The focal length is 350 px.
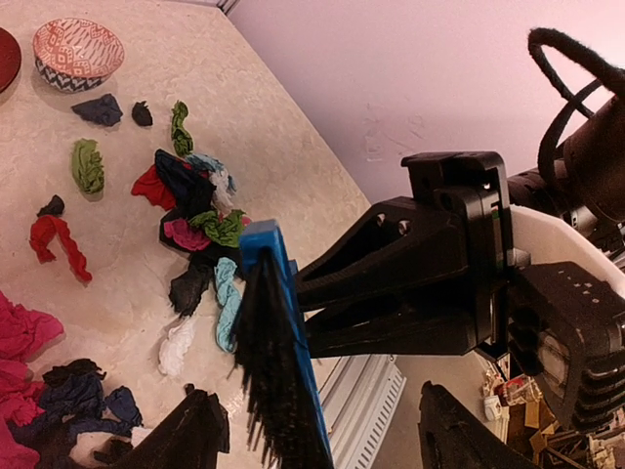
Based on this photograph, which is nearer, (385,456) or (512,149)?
(385,456)

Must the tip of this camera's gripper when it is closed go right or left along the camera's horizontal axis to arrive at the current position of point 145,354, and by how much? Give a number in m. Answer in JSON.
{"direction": "left", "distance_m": 0.152}

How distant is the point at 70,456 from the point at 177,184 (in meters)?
0.295

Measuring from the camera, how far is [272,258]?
0.240 ft

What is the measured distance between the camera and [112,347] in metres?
0.252

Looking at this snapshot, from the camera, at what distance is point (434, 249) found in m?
0.122

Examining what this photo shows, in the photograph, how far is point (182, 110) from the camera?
41.5cm

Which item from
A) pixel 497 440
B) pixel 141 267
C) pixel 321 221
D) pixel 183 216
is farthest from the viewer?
pixel 321 221

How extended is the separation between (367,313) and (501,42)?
64.7cm

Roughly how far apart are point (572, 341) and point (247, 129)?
536 mm

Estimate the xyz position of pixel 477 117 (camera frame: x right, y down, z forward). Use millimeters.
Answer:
(324, -233, 607)

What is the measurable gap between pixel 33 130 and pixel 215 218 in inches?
9.19

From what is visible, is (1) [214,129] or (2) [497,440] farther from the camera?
(1) [214,129]

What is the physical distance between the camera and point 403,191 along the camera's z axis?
74.5 centimetres

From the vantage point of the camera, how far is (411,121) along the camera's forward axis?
67.4 centimetres

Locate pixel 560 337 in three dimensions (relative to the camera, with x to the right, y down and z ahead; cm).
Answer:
(6.3, 2.6, 7.0)

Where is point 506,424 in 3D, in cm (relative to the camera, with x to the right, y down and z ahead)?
(51.6, 50.7, 72.9)

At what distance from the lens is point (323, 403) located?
15.19 inches

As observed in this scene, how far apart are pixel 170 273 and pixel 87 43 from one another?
317 millimetres

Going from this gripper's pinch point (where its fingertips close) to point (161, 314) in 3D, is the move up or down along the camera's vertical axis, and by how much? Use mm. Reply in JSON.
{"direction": "down", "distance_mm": 24}

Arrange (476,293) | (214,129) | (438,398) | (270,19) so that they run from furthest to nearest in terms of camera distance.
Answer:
(270,19)
(214,129)
(476,293)
(438,398)

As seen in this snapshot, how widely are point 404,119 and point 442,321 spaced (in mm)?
630

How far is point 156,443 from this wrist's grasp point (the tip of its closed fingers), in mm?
49

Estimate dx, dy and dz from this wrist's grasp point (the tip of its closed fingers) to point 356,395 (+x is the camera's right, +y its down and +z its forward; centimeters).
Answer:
(5.7, 16.4, 33.4)

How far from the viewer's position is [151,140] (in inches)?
15.09

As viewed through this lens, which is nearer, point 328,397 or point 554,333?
point 554,333

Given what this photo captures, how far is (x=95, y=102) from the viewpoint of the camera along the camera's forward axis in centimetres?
33.2
